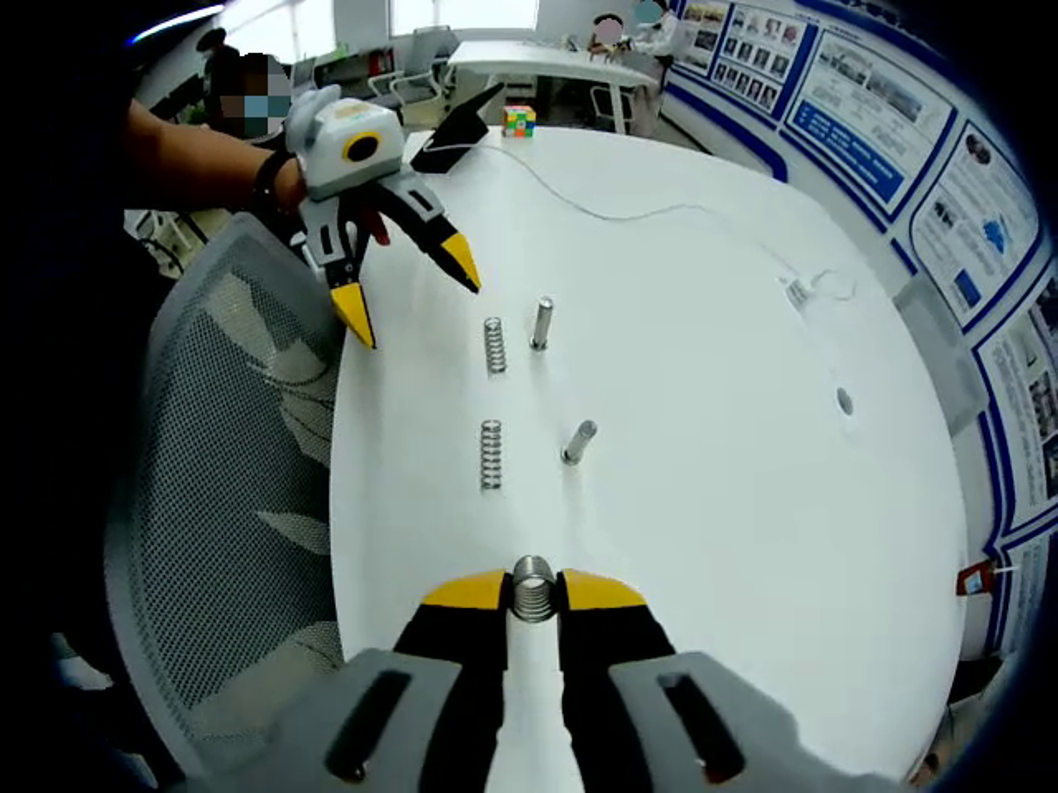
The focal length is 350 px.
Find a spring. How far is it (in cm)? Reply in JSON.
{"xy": [490, 428], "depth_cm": 27.2}
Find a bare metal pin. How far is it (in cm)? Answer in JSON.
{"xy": [574, 450], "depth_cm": 24.7}
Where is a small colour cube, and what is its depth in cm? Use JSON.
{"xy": [519, 116], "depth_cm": 49.0}
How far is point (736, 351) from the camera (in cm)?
33.9
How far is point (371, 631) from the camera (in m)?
0.197
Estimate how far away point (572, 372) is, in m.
0.304
